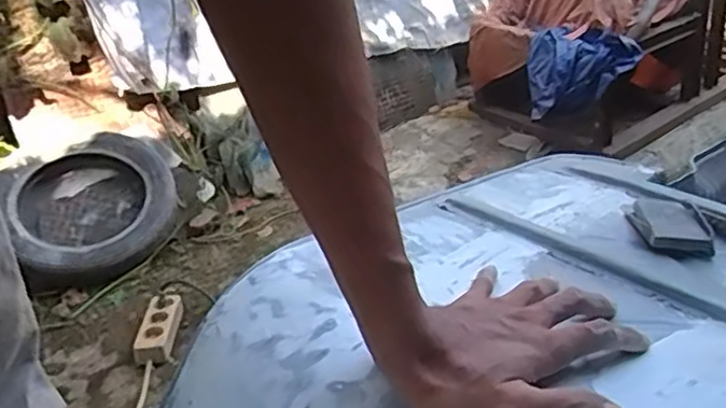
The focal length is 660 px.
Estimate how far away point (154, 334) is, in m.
1.28
